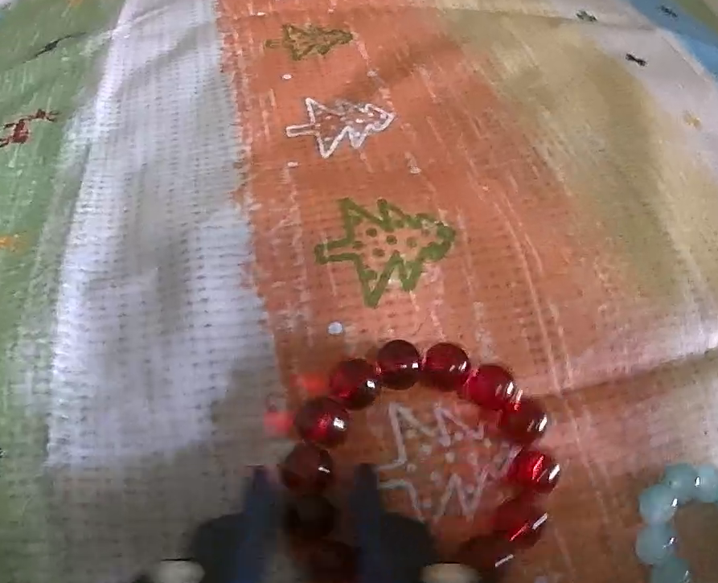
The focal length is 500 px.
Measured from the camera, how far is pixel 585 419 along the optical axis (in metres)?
0.123

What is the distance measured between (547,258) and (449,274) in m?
0.035

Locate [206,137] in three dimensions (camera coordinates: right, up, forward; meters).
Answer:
(-0.057, 0.061, 0.178)

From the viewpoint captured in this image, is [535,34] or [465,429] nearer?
[465,429]

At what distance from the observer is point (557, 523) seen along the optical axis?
10.8 centimetres

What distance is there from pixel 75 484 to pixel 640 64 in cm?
33.8

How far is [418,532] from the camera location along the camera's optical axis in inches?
3.43

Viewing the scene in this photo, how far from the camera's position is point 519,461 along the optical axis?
0.381 feet

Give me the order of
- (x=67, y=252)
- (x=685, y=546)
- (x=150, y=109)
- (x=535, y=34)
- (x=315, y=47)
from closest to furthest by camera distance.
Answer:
(x=685, y=546) < (x=67, y=252) < (x=150, y=109) < (x=315, y=47) < (x=535, y=34)

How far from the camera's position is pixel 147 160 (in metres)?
0.170

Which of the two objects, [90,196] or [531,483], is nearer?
[531,483]

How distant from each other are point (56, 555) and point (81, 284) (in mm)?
83

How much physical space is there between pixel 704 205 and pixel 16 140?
1.002 ft

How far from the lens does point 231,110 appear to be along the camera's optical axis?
7.38 inches

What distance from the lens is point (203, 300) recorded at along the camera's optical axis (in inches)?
5.40

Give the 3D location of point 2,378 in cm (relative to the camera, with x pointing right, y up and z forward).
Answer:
(-10.5, -2.2, 11.7)

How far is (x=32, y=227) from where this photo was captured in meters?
0.151

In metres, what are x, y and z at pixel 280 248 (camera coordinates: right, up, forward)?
(-0.024, 0.013, 0.149)

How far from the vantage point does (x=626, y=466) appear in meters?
0.116

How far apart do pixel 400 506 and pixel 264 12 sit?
25.0cm

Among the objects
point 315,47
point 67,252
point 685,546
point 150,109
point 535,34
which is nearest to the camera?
point 685,546

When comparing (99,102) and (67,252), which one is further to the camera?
(99,102)

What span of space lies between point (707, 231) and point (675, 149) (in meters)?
0.051
